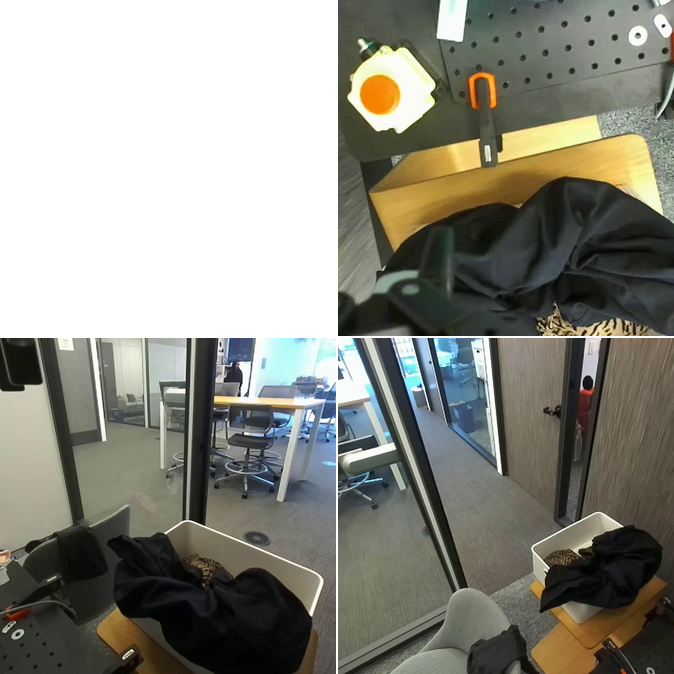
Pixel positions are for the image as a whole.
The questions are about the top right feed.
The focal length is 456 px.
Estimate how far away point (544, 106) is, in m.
0.54
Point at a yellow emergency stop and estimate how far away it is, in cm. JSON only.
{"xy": [392, 89], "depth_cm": 46.6}
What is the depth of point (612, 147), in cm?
68.8
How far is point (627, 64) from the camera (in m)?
0.51
